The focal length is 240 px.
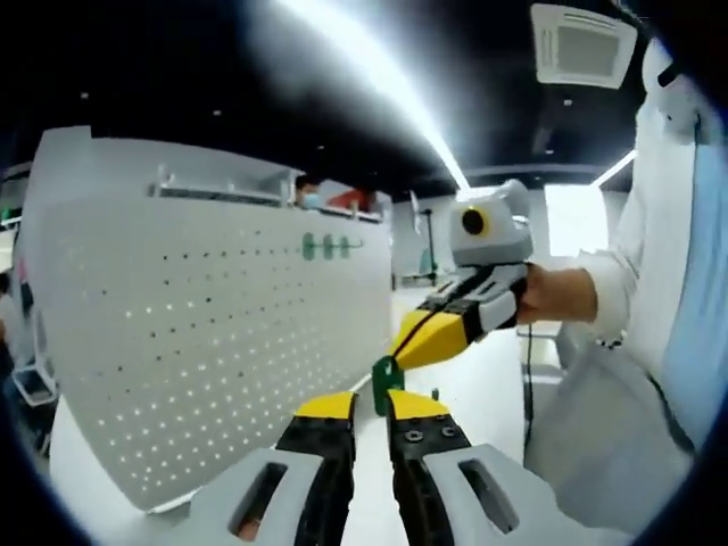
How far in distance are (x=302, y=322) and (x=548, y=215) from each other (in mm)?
5478

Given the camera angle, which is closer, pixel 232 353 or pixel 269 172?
pixel 232 353

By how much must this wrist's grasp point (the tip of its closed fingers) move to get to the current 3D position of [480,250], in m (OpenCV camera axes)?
(0.102, -0.075, 0.073)

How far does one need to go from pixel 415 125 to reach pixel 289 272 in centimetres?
340.7

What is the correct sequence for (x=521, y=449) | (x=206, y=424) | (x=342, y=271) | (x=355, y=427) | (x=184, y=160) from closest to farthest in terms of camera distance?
(x=206, y=424), (x=521, y=449), (x=355, y=427), (x=342, y=271), (x=184, y=160)

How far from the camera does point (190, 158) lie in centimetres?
200.3

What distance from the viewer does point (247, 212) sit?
27.8cm

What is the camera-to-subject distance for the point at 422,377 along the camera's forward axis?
54.0 centimetres

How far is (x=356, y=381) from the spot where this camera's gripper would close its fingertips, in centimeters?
42.8

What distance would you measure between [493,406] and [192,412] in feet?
1.599

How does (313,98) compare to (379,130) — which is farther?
(379,130)

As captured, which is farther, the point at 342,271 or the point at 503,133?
the point at 503,133

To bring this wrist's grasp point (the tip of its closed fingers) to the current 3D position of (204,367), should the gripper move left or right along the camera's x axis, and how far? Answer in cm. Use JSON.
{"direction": "left", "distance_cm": 18.8}

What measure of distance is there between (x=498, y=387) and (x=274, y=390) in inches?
17.61

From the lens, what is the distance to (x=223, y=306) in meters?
0.251

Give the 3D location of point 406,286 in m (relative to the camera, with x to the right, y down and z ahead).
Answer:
(0.361, 0.071, 2.236)

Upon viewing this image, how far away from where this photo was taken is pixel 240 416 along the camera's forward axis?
25.4cm

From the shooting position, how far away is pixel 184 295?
207 mm

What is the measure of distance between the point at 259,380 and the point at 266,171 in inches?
135.07

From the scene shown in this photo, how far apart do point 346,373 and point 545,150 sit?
4638mm

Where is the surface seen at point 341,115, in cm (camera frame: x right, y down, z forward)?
(-32.6, -203.8, 251.8)

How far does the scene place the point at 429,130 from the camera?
262.0cm

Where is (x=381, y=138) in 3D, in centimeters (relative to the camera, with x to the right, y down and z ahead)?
(20.5, -209.5, 318.0)

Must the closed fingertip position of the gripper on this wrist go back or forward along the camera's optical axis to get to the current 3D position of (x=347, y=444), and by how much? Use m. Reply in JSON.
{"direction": "back", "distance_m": 0.059}

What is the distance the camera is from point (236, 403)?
9.90 inches

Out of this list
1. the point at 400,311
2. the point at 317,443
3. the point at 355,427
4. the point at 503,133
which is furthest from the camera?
the point at 503,133

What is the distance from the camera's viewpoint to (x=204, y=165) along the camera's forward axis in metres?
2.173
